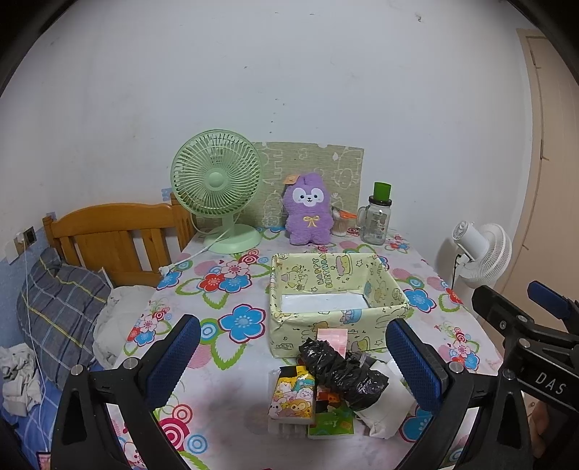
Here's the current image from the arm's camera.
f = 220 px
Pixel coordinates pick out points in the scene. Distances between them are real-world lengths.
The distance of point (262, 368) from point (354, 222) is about 23.3 inches.
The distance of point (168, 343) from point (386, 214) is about 25.3 inches.
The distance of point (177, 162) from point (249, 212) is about 13.1 inches.
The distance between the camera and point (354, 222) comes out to 29.5 inches.
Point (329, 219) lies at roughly 25.0 inches from the camera.
